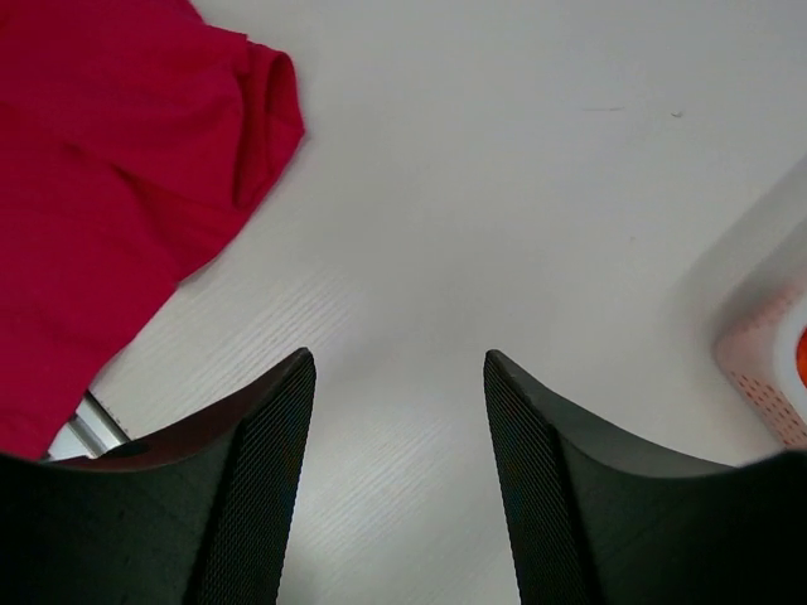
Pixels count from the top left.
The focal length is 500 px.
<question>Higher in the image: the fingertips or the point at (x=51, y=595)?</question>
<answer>The fingertips.</answer>
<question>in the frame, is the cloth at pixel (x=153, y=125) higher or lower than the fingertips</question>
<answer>Higher.</answer>
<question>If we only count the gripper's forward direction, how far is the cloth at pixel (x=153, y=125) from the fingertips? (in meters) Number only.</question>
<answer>0.228</answer>
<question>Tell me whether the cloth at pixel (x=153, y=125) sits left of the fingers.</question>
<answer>Yes.</answer>
